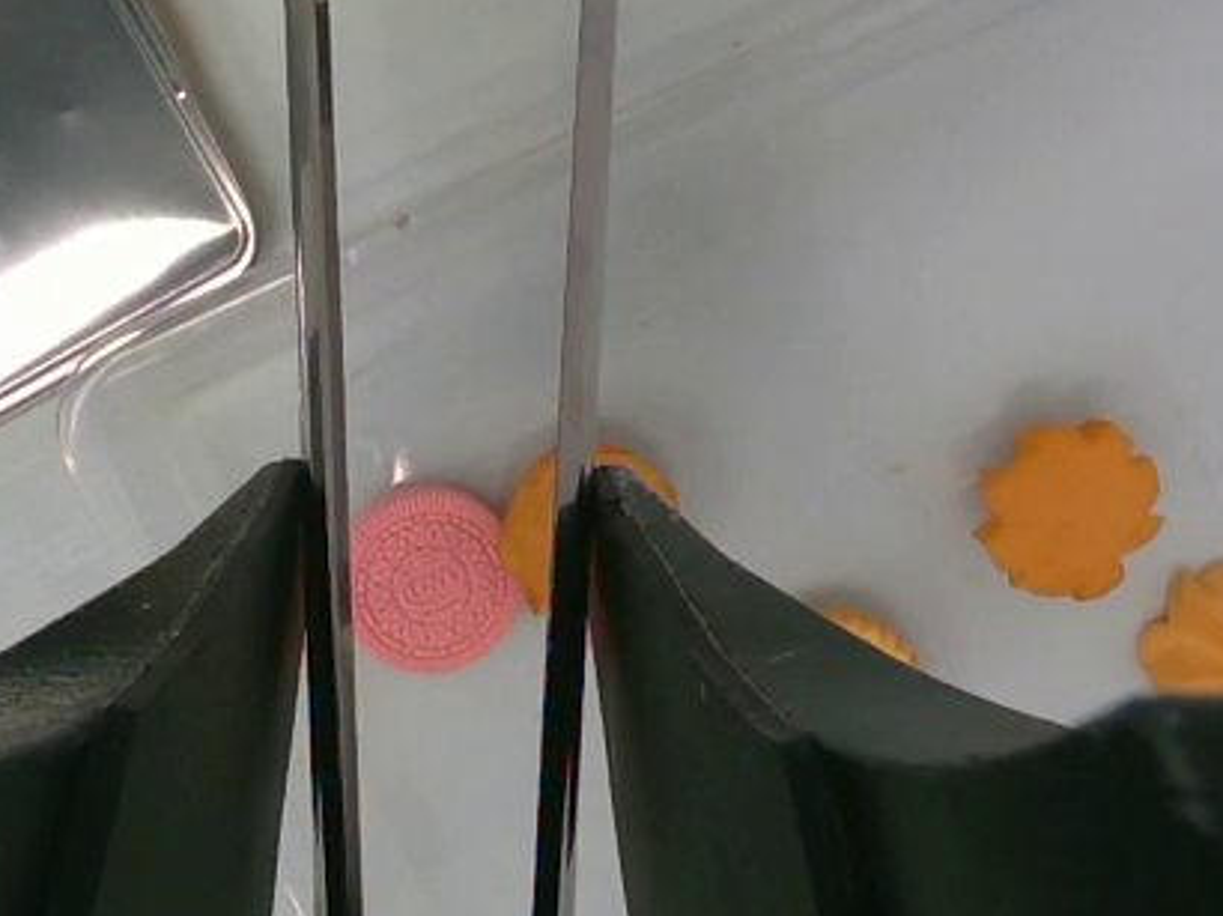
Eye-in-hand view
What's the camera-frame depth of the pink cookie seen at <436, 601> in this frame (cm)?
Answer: 27.4cm.
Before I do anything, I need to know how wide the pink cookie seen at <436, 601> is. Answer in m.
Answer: 0.038m.
